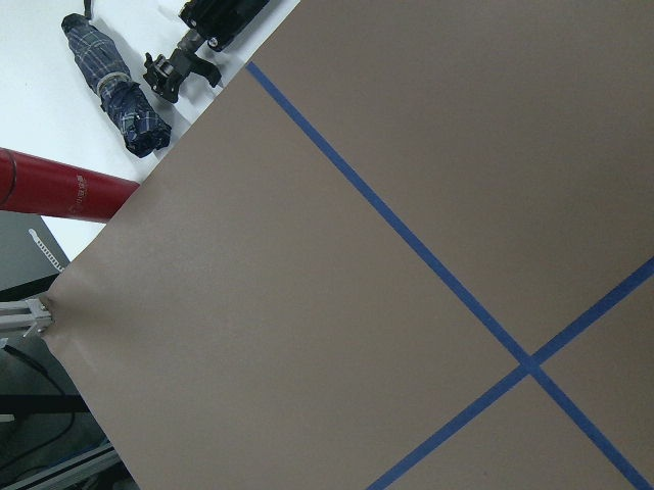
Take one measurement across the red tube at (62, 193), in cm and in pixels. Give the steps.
Actual size ≈ 6.0 cm
Edge pixels: (58, 216), (69, 165)
Size in the image = √((69 - 58)² + (216 - 165)²) = 52 px
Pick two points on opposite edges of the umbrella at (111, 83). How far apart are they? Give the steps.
Actual size ≈ 5.2 cm
Edge pixels: (96, 94), (129, 72)
Size in the image = √((129 - 96)² + (94 - 72)²) = 40 px
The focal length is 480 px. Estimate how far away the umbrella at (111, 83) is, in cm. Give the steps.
Distance from the camera = focal length · actual size / size in the image = 480 · 5.2 / 40 = 62.4 cm
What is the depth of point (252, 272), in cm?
48.3
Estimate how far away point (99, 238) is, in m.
0.55
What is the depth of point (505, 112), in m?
0.41
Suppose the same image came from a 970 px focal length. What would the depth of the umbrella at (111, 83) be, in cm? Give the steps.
Distance from the camera = focal length · actual size / size in the image = 970 · 5.2 / 40 = 126.1 cm
